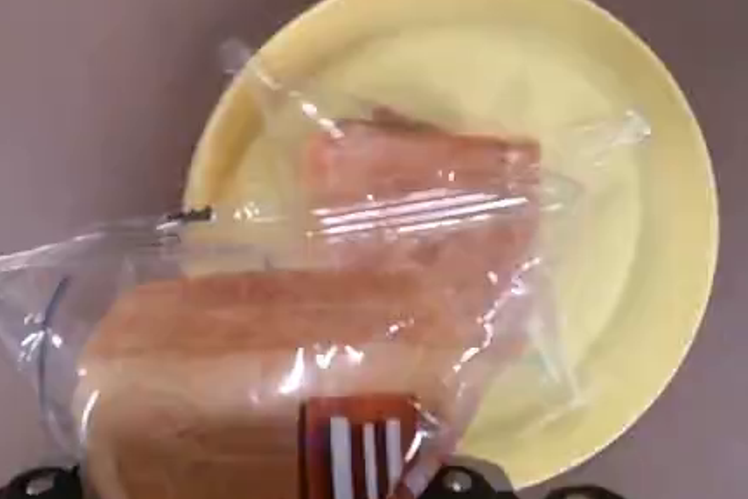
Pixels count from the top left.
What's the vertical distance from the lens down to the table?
247 mm

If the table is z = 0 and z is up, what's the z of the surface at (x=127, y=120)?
0 mm

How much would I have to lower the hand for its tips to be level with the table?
95 mm

